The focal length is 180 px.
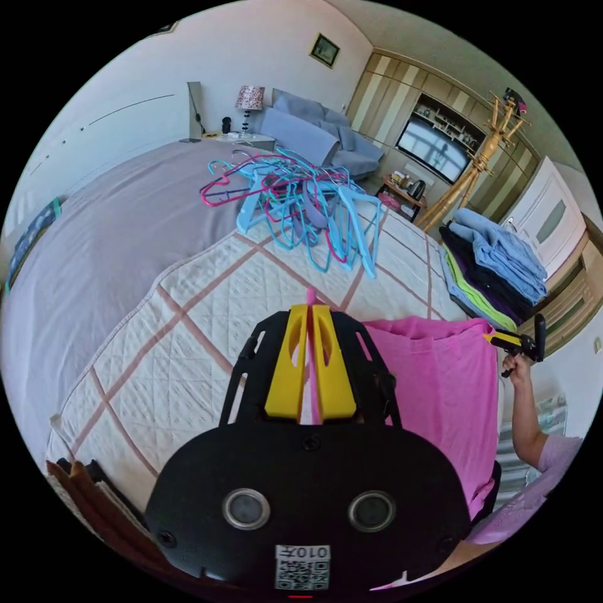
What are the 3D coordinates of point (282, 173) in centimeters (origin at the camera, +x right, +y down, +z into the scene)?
(-6.6, -41.5, 45.2)

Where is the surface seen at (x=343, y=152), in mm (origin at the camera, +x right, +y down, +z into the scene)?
(582, -2270, 1944)

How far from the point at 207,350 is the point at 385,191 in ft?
8.957

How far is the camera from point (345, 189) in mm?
537

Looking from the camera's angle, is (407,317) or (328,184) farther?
(328,184)

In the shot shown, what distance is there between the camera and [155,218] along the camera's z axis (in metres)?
0.355

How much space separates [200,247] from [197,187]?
0.350m

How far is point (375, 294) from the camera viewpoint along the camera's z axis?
15.91 inches

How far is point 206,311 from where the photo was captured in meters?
0.279

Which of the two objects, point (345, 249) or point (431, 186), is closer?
point (345, 249)

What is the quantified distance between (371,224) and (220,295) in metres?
0.558

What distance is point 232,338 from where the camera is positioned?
270 millimetres

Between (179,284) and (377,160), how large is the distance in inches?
154.24

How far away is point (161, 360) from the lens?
0.710 feet

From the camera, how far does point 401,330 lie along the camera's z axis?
346mm

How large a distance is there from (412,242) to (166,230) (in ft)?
2.758

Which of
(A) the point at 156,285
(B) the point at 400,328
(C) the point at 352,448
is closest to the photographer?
(C) the point at 352,448

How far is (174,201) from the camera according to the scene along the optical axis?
40.6 centimetres

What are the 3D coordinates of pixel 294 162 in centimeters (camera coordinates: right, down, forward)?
(-3.2, -49.2, 48.2)

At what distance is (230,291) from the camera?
311 millimetres

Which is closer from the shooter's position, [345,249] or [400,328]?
[400,328]

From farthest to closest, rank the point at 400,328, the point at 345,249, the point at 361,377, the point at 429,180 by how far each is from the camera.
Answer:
the point at 429,180, the point at 345,249, the point at 400,328, the point at 361,377

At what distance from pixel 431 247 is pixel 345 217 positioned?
46.4 centimetres
